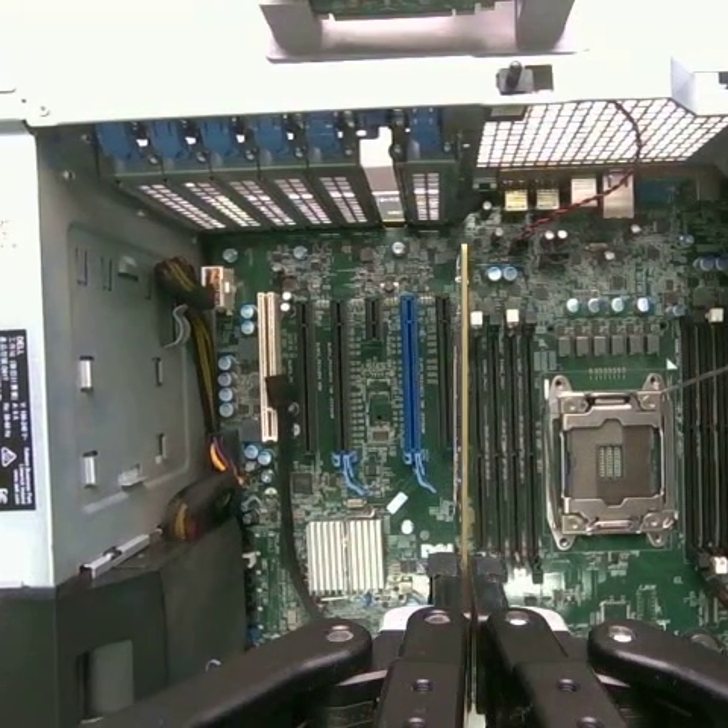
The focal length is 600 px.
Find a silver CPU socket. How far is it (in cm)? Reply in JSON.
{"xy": [610, 448], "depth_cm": 35.2}
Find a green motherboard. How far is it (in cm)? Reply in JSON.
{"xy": [590, 304], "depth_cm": 34.5}
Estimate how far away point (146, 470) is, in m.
0.283
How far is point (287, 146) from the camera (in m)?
0.241
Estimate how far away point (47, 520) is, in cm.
21.1
